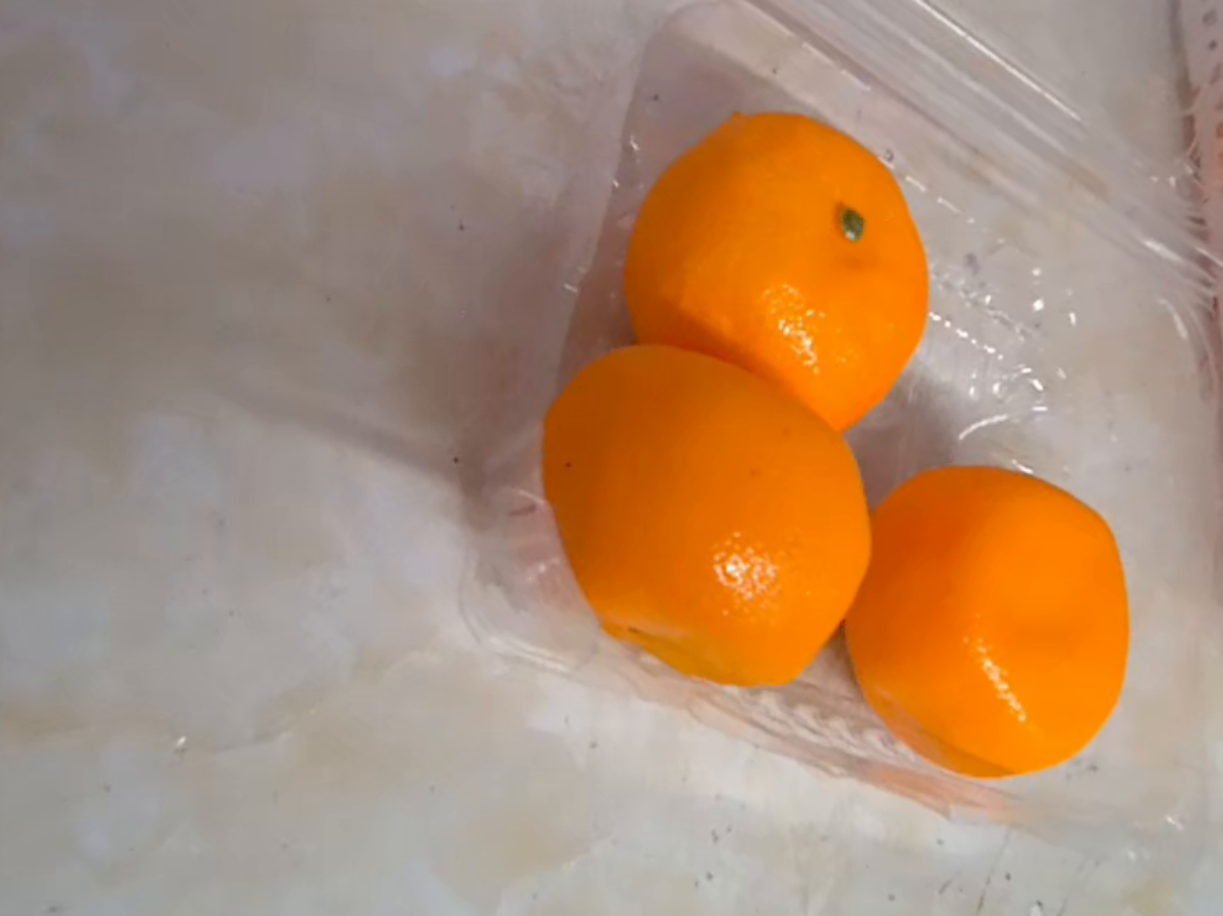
<question>When the small round bright-orange fruit @ <986, 623> and the orange @ <711, 505> are slid together sideways, which edge of the orange @ <711, 505> makes contact, left or right?
(A) left (B) right</question>
<answer>(B)</answer>
<question>Does moving the small round bright-orange fruit @ <986, 623> to the image centre require increasing its x-coordinate?
(A) yes (B) no</question>
<answer>(B)</answer>
